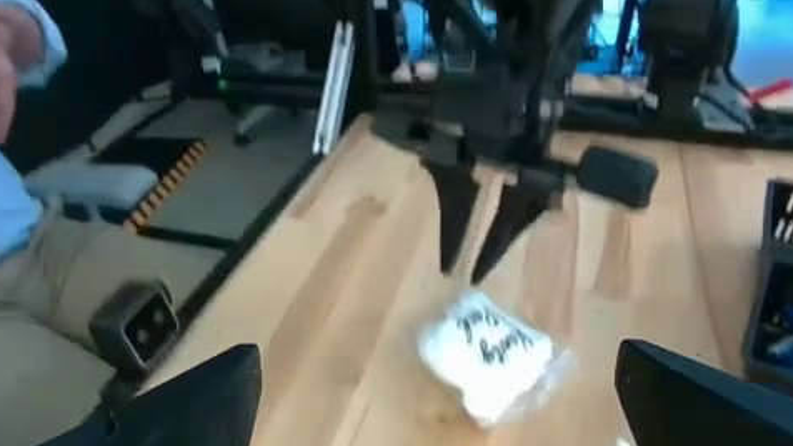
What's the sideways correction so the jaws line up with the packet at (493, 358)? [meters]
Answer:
right: 0.047 m
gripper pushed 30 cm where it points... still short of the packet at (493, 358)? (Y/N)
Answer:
N
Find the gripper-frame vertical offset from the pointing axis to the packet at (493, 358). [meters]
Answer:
down: 0.111 m
